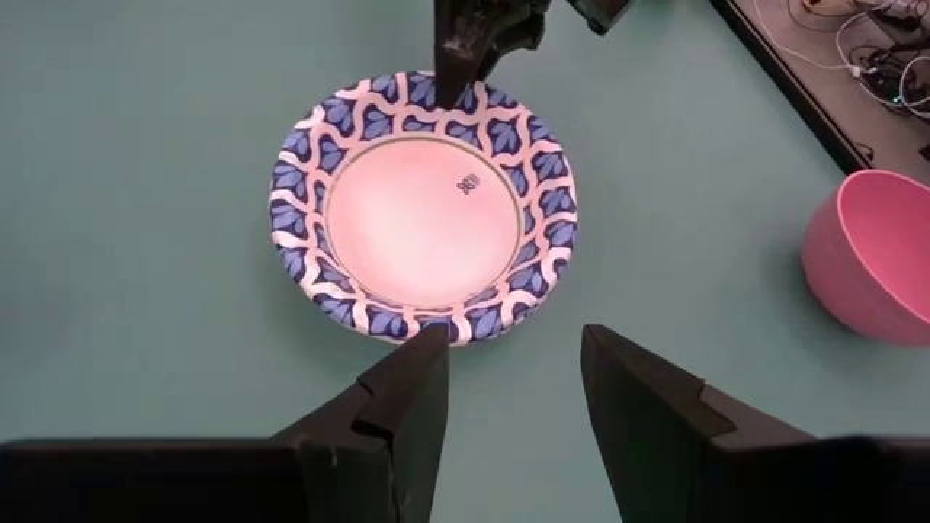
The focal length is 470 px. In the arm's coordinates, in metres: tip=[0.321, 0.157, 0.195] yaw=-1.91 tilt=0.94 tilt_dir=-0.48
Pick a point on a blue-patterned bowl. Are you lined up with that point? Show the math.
Blue-patterned bowl: at (454, 182)
Where the gripper would land if it went straight down: (431, 473)
Gap right in the picture ~ 0.002 m
Gap up in the picture ~ 0.184 m
Picture right, in the arm's axes = (cos(yaw), sin(yaw)) = (cos(-1.91), sin(-1.91)) = (-0.333, -0.943)
Picture up, in the arm's axes = (-sin(yaw), cos(yaw)) = (0.943, -0.333)
Move = gap right * picture right + gap up * picture up = 0.002 * (-0.333, -0.943) + 0.184 * (0.943, -0.333) = (0.173, -0.063) m
New position = tip + move = (0.321, 0.157) + (0.173, -0.063) = (0.494, 0.094) m
Length of the move = sqrt(0.173**2 + (-0.063)**2) = 0.184 m
Lined up (within 0.02 m)? 0.184 >= 0.02, so no
